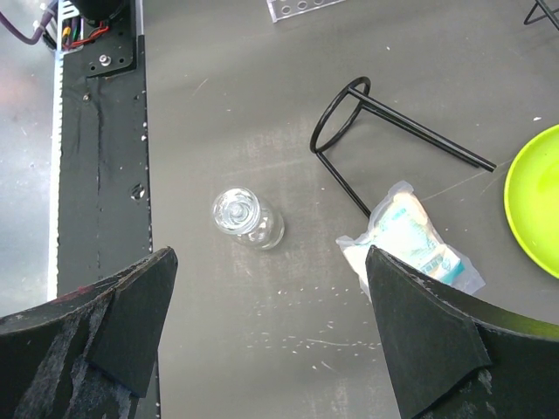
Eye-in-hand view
Query: Which of point (79, 372) and point (443, 180) is at the front, depth-wise? Return JSON.
Result: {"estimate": "point (79, 372)"}
Query: Distance, point (353, 161) to point (181, 369)? (in inches) Return JSON.
Result: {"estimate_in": 10.7}
Query: Give me the direct distance from point (273, 155) to point (79, 372). (in inches) Return JSON.
Result: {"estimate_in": 12.1}
Query: Let me know the depth of point (313, 294). (in inches) Return JSON.
Result: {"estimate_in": 12.9}
Query: How far back from the lens is point (353, 161)? (in inches) Return JSON.
Result: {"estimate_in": 13.7}
Query: In this photo, does point (181, 369) lie less than 25 in from the point the shot was taken from? Return JSON.
Result: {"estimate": true}
